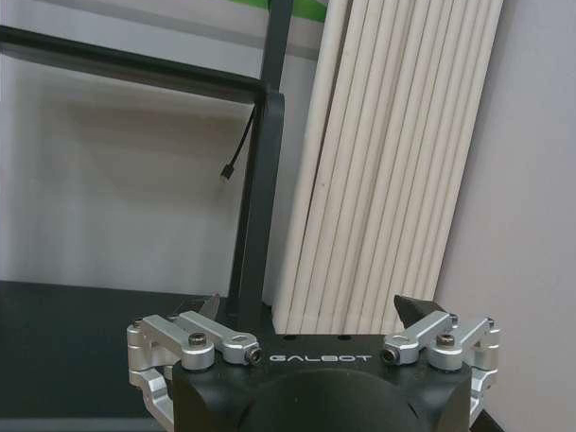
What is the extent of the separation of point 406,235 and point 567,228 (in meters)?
0.306

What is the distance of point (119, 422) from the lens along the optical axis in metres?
0.521

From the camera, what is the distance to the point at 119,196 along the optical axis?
0.879 meters

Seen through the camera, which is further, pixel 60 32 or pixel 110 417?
pixel 60 32

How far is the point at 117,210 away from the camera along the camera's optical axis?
2.905 ft

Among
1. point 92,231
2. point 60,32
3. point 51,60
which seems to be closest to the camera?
point 51,60

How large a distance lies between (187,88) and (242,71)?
183 millimetres

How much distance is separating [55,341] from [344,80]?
29.09 inches

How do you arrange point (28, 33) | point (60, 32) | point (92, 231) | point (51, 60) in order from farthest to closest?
point (92, 231) > point (60, 32) > point (51, 60) > point (28, 33)

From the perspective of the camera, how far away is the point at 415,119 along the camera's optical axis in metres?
0.791

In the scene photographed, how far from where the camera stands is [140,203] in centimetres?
89.1

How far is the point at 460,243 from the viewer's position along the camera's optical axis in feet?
2.830

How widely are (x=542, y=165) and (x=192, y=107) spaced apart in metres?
0.730

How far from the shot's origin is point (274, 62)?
2.465 feet

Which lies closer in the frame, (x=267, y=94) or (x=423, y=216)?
(x=267, y=94)

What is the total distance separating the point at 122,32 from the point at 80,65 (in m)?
0.209

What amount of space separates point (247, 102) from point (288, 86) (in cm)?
13.7

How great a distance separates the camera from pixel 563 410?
23.13 inches

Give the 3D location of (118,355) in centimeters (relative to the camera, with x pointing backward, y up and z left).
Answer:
(-65.5, -24.9, 30.1)

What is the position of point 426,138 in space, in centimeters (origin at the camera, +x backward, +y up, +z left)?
(-80.3, 16.9, -30.0)

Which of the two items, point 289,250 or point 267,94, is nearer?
point 267,94

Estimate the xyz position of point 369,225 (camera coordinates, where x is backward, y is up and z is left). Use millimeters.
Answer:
(-832, -21, -183)

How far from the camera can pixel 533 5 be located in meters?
0.725
